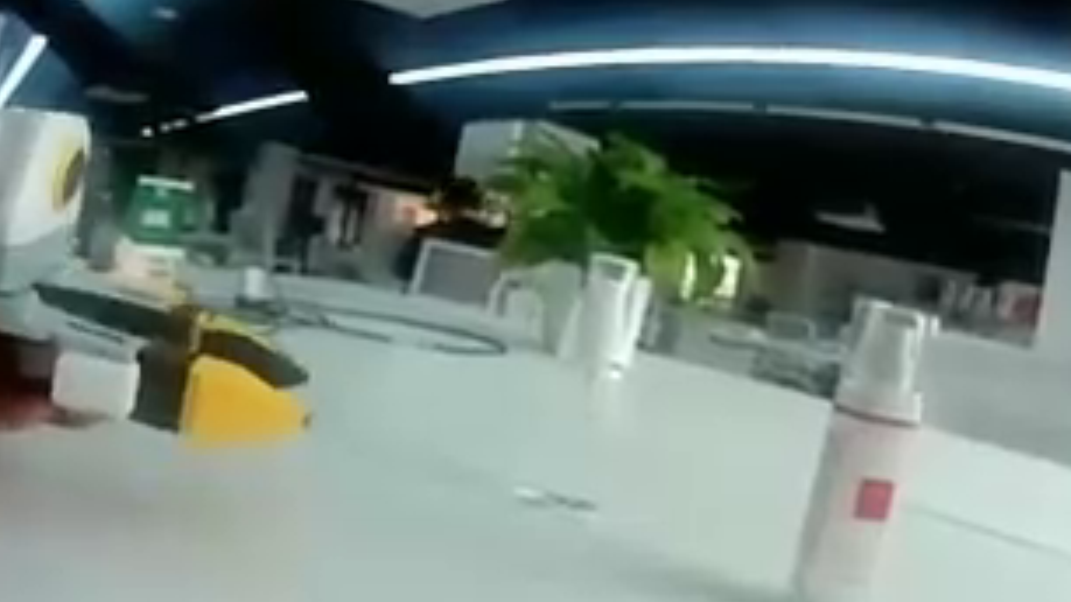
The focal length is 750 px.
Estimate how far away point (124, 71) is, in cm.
414.4
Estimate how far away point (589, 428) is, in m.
0.570
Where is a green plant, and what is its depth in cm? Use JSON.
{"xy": [607, 197], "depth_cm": 92.3}
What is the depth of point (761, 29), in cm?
352.3
